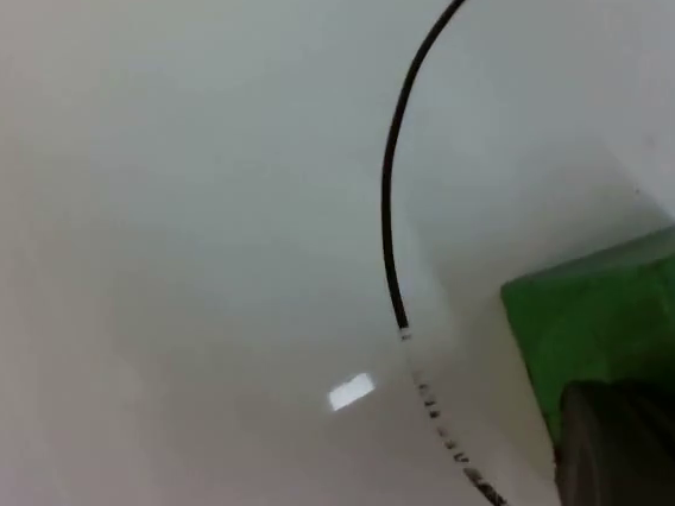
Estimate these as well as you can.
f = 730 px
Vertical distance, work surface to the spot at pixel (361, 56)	0 millimetres
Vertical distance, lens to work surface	150 millimetres
